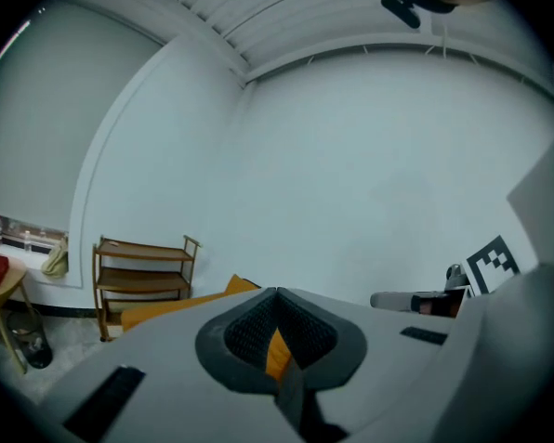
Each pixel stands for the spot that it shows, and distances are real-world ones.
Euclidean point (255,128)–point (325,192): 35.5 inches.
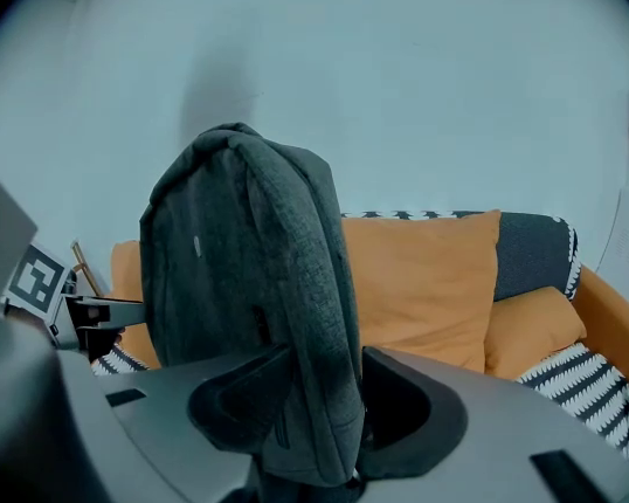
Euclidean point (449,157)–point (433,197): 4.0 inches.
